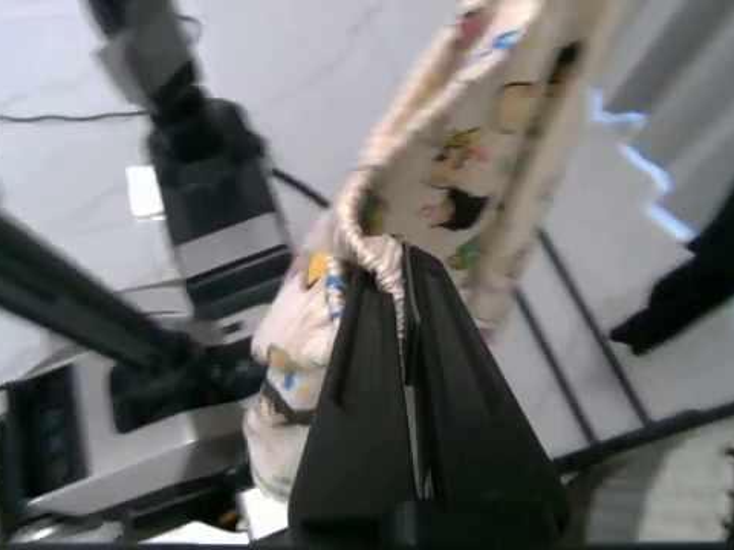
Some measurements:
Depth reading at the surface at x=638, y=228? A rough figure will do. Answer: 1.3 m
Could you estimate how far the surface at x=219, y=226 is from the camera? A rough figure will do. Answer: 0.6 m
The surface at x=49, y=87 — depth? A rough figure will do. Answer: 1.3 m
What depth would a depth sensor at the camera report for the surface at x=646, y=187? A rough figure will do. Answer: 1.4 m
